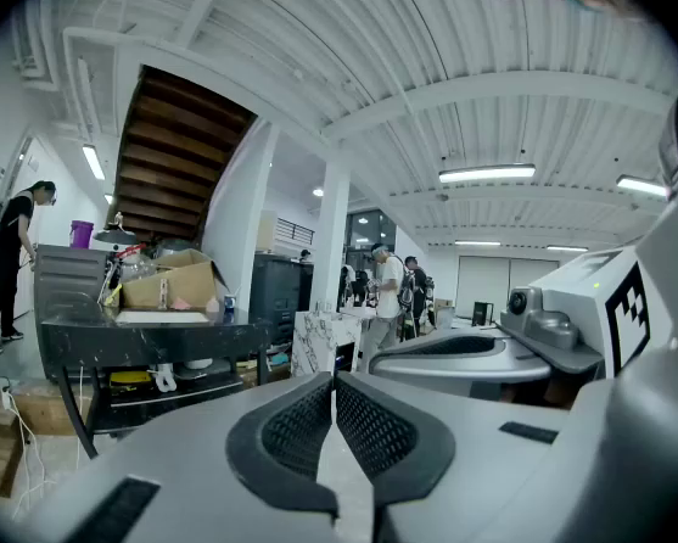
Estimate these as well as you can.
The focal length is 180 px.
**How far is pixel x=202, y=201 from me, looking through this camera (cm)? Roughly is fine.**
221cm

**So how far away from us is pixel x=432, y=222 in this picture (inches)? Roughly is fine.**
172in

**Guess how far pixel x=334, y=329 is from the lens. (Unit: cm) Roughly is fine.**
140cm

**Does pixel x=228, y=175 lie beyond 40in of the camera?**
Yes

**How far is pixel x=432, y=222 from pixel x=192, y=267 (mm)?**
4909mm

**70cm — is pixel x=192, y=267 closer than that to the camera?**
No

